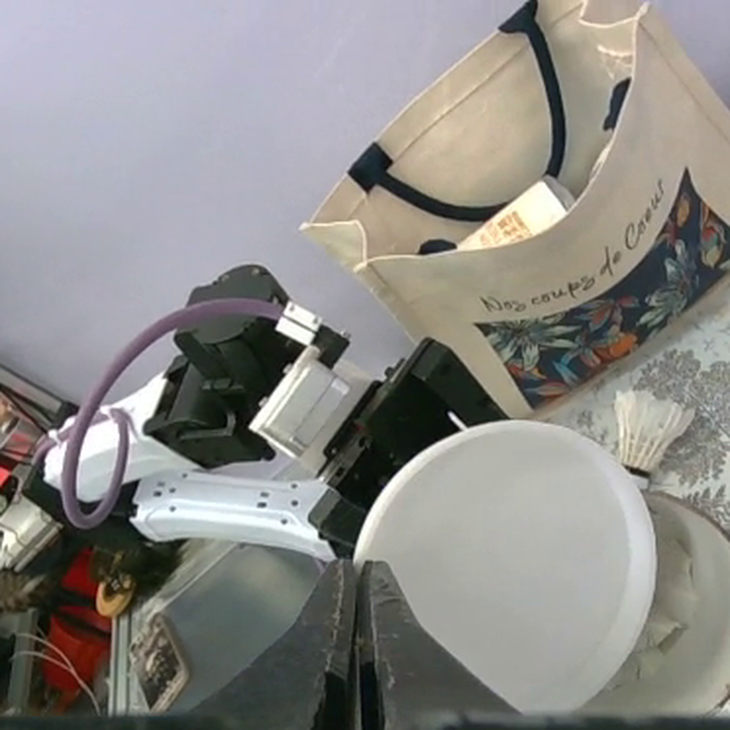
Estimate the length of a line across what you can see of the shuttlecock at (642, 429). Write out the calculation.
True size ≈ 4.8 cm
Opposite edges: (617, 412), (666, 447)
Size in pixels = √((666 - 617)² + (447 - 412)²) = 60 px
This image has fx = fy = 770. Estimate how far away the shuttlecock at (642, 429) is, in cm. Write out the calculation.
Distance = focal length · true size / size in pixels = 770 · 4.8 / 60 = 61.6 cm
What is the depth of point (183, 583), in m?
1.07
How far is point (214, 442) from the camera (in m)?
0.51
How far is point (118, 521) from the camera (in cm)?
70.1
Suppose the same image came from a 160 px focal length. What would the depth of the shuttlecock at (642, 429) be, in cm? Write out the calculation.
Distance = focal length · true size / size in pixels = 160 · 4.8 / 60 = 12.8 cm
